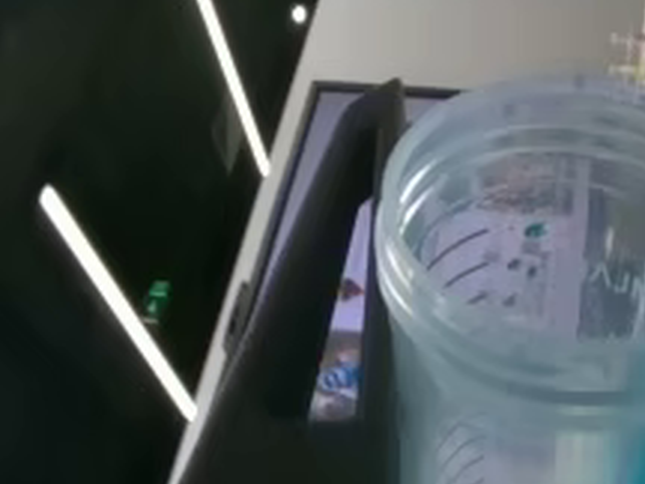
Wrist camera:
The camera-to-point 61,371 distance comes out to 15.7ft.
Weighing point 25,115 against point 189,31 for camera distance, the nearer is point 25,115.
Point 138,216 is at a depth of 16.6ft.
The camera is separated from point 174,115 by 16.9ft.
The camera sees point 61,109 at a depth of 14.9ft.
